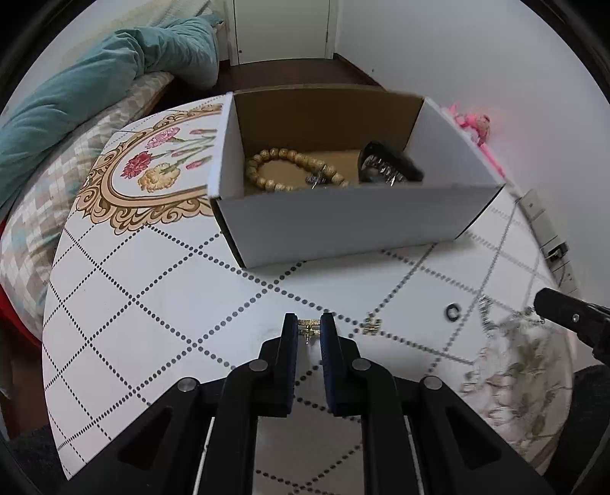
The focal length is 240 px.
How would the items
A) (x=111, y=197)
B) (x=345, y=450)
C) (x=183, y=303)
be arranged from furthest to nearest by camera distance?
(x=111, y=197) > (x=183, y=303) > (x=345, y=450)

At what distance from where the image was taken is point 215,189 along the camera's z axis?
0.091m

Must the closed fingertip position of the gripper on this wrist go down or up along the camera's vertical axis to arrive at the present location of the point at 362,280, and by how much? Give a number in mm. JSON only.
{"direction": "up", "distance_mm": 20}

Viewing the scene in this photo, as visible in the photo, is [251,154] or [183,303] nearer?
[183,303]

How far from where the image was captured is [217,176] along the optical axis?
0.310ft

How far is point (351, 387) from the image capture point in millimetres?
69

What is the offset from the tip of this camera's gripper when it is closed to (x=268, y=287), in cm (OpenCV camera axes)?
(-2.4, -1.6, 1.7)

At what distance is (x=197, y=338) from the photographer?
129mm

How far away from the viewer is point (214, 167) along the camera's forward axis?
0.322 ft

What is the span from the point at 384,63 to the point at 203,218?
1498 millimetres

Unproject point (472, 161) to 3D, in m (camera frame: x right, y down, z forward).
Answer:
(0.123, -0.071, 0.131)

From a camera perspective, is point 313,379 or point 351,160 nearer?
point 313,379

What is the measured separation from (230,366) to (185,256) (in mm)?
84

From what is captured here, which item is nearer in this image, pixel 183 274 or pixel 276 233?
pixel 276 233

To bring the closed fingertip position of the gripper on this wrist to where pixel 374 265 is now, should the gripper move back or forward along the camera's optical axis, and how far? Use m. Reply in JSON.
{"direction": "forward", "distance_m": 0.027}

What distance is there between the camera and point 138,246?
0.514 ft

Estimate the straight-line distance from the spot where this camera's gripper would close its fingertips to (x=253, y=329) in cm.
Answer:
3.3

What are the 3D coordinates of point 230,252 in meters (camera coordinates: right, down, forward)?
(-0.053, -0.004, 0.158)

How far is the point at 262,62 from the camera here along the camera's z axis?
4.798ft

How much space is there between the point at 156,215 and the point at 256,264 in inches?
4.22

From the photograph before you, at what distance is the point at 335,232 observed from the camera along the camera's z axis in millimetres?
129

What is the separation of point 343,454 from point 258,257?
133 mm

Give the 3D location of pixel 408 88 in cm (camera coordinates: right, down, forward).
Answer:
(52.6, -87.6, 89.7)

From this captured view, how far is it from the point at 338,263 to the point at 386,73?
4.792 ft

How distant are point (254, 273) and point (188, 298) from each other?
4.8cm

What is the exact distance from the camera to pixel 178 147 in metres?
0.214

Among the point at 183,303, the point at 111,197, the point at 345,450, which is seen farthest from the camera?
the point at 111,197
